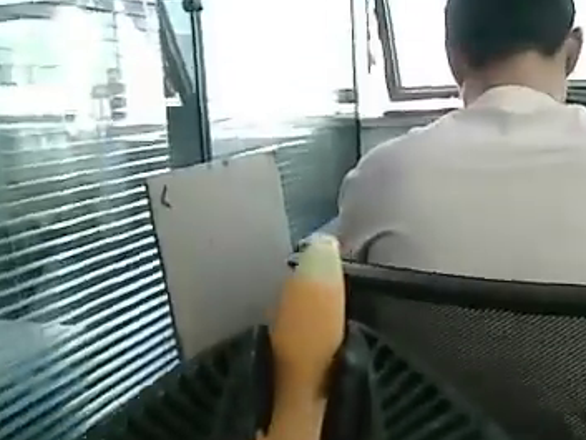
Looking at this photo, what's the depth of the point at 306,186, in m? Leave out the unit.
1.74
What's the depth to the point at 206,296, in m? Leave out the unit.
1.29
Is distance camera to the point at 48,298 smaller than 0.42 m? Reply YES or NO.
NO
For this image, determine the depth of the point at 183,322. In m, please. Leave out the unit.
1.23
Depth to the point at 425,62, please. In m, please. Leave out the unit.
2.20
